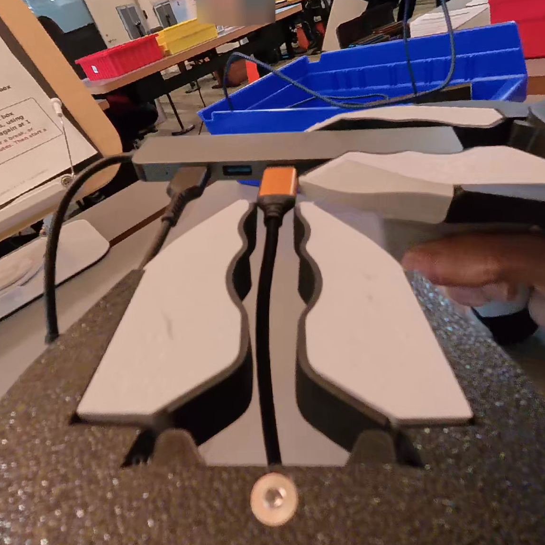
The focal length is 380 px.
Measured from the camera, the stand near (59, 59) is 38.6 cm away.
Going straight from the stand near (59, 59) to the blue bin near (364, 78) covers 36.4 cm.
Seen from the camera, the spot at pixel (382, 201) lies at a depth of 13.4 cm.
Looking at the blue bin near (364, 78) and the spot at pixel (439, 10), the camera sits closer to the blue bin near (364, 78).
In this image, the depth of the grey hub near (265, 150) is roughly 15.5 cm.
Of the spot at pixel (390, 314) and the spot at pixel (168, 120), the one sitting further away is the spot at pixel (168, 120).
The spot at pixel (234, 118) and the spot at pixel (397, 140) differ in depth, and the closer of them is the spot at pixel (397, 140).
